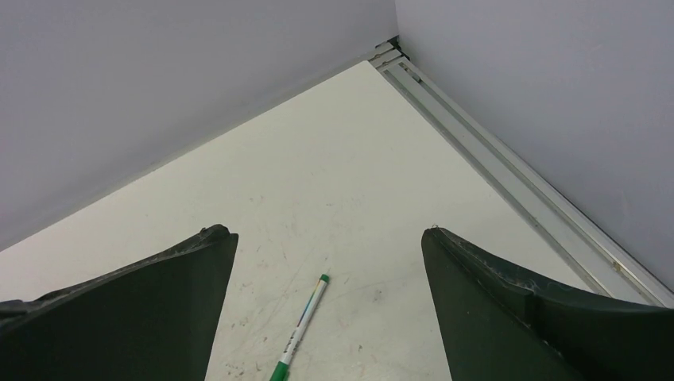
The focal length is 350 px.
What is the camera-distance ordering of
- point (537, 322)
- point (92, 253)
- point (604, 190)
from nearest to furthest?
point (537, 322) → point (604, 190) → point (92, 253)

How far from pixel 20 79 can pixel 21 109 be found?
49 mm

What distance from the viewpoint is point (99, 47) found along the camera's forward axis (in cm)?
46.3

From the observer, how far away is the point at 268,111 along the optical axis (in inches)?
23.63

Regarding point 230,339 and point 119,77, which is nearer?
point 230,339

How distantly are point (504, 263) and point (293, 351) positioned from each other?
31.4 cm

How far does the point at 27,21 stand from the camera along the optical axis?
1.360ft

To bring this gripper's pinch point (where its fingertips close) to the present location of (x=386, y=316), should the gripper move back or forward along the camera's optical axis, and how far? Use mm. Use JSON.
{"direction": "forward", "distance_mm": 206}

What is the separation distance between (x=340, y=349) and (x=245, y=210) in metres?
0.233

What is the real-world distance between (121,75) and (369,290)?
46.5 centimetres

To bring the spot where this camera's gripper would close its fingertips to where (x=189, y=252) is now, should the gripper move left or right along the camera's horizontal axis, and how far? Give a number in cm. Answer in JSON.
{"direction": "left", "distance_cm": 4.1}

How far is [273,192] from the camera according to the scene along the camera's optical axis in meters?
0.493

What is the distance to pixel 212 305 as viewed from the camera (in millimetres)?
124

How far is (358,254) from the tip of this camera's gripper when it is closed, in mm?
262

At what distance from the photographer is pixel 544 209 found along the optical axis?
0.380 m

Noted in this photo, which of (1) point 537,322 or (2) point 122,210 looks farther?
(2) point 122,210

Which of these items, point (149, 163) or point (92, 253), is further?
point (149, 163)

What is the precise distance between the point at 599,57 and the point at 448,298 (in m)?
0.297

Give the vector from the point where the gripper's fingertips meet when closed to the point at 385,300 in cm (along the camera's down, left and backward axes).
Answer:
(9.9, -5.7, -21.6)

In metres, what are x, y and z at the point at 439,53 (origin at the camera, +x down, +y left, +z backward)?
(-0.213, -0.164, -0.534)

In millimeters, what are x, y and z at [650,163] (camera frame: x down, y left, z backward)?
(-23, -275, -296)

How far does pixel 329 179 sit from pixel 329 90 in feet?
0.627

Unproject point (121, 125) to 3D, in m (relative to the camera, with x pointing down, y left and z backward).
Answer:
(-0.105, 0.347, -0.556)

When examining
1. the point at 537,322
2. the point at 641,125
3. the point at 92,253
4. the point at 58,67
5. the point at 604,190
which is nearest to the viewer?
the point at 537,322

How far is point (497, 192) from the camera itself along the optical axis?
403 mm

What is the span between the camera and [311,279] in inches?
15.84

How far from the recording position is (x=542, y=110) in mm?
385
